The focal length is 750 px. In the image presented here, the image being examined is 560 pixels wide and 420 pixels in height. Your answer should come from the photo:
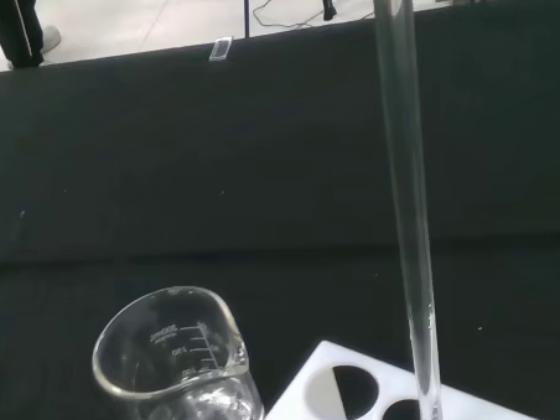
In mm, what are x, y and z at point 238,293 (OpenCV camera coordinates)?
(-28, 56, 508)

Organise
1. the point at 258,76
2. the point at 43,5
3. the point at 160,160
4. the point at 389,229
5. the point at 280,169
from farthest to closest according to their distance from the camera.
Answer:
1. the point at 43,5
2. the point at 258,76
3. the point at 160,160
4. the point at 280,169
5. the point at 389,229

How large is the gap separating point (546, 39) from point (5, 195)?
0.496 metres

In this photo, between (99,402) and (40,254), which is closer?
(99,402)

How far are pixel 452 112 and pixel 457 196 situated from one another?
0.110 meters

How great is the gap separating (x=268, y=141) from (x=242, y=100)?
0.083 metres

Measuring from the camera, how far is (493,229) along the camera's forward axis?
0.503 m

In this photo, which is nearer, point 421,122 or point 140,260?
point 140,260

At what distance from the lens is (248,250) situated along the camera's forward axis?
540mm

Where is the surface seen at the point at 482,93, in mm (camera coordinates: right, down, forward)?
(166, -96, 631)

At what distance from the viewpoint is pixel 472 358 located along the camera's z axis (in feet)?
1.397

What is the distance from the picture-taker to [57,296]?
1.792ft

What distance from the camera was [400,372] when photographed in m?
0.319

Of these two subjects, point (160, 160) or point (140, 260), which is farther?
point (160, 160)

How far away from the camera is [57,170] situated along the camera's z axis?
68.8 cm

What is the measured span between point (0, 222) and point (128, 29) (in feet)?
7.592

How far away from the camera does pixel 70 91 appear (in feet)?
2.664

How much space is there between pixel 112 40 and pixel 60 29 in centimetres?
32.0

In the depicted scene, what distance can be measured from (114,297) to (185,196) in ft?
0.379

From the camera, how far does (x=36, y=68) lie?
0.876 metres

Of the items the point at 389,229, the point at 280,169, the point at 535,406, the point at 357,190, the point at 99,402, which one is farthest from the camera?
the point at 280,169

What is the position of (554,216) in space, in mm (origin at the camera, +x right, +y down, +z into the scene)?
(178, 4, 500)

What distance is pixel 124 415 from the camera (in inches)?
13.59
